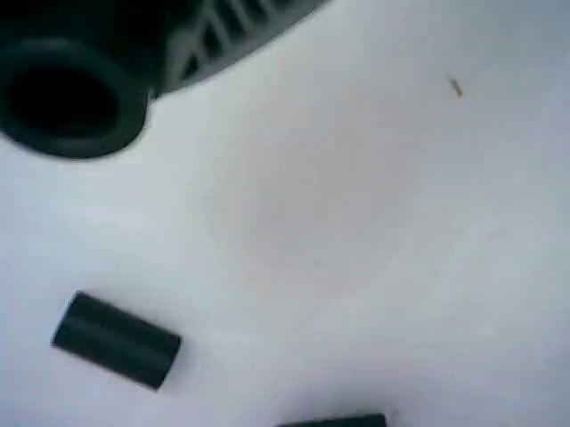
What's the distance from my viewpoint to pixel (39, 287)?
roughly 22.5cm
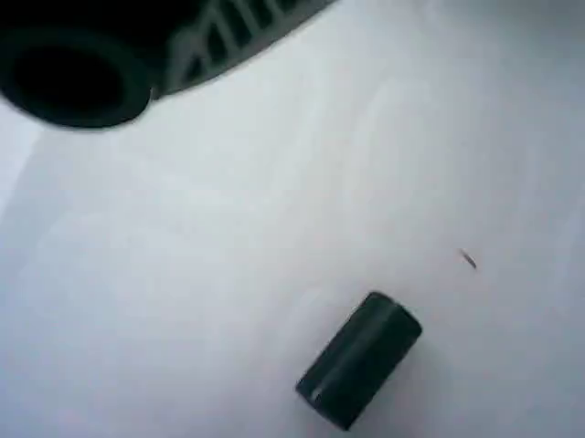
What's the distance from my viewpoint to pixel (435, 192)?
roughly 26.5cm
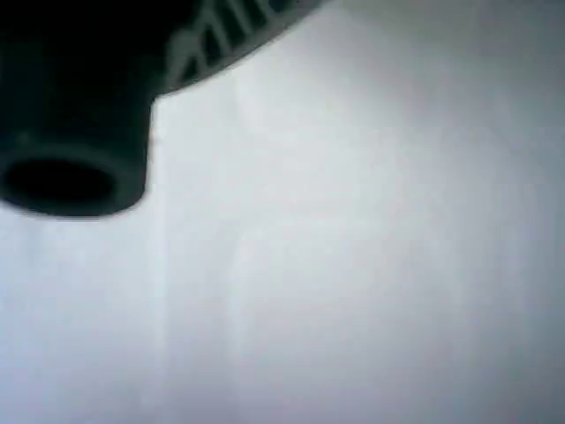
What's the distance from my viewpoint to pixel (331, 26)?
roughly 18.8cm
